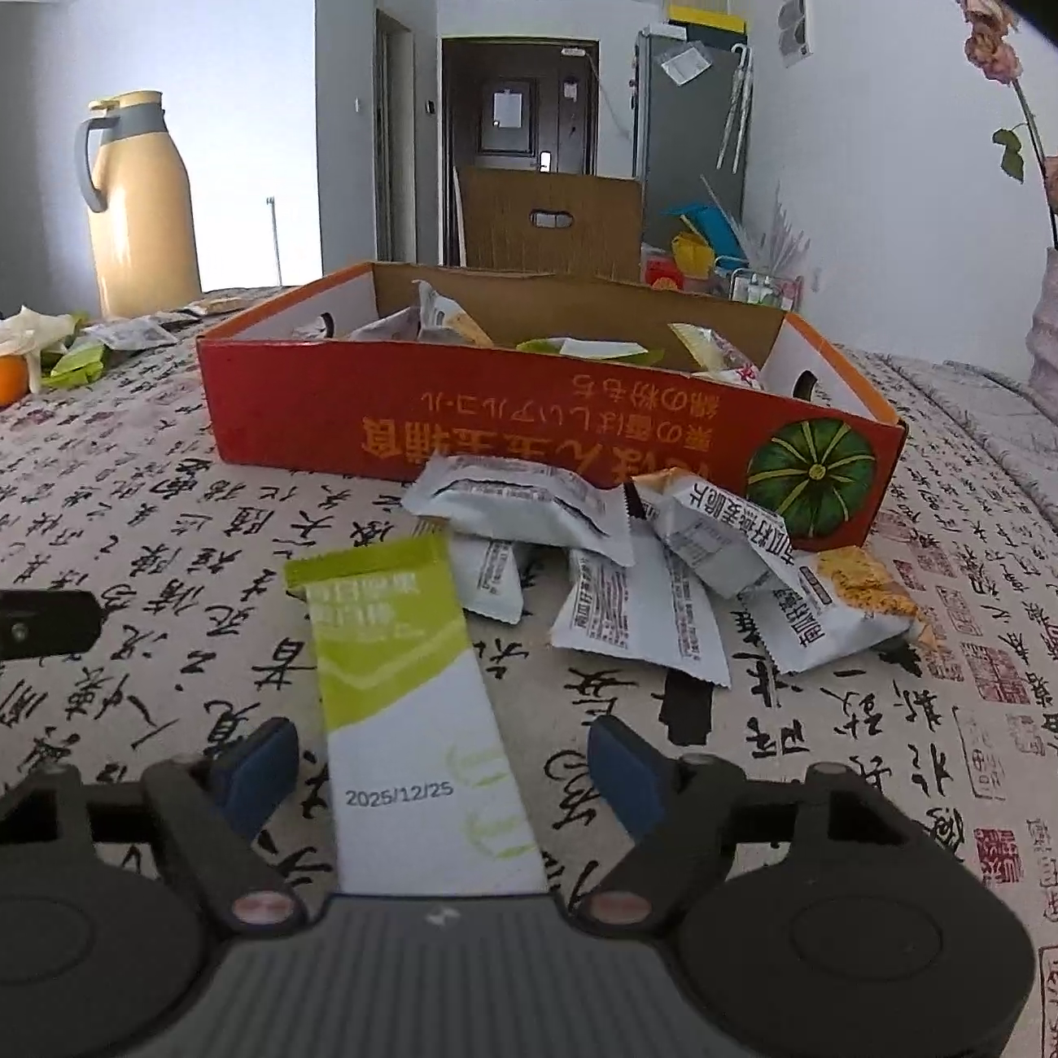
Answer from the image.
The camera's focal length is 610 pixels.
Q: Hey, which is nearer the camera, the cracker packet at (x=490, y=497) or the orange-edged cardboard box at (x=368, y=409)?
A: The cracker packet
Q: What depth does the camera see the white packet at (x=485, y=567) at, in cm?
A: 20.8 centimetres
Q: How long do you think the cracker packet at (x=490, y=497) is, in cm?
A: 8.1 centimetres
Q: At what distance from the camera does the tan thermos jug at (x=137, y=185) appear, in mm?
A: 529 millimetres
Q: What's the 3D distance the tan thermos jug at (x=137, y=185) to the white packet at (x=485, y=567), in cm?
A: 68.3 centimetres
